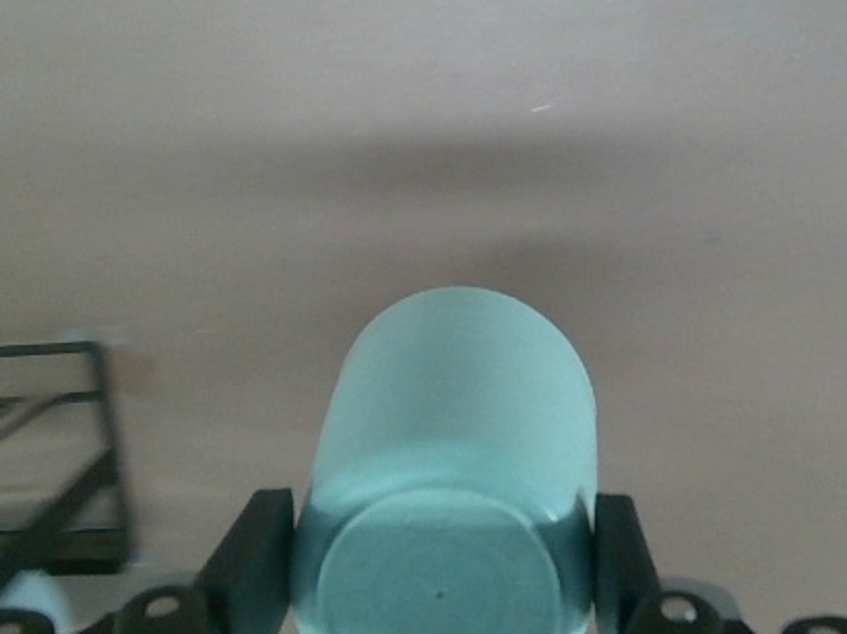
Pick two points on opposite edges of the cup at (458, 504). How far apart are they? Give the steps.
Physical span ≈ 5.3 cm
Endpoints: (307, 498), (592, 511)
Span in the image = √((592 − 307)² + (511 − 498)²) = 285 px
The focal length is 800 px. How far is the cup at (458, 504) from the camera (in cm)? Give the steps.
Distance = focal length × physical span / span in the image = 800 × 5.3 / 285 = 14.9 cm
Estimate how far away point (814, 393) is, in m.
0.43
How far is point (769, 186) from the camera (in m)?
0.40
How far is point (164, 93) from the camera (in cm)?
38.7
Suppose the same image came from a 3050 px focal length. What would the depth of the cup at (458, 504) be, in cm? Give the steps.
Distance = focal length × physical span / span in the image = 3050 × 5.3 / 285 = 56.7 cm
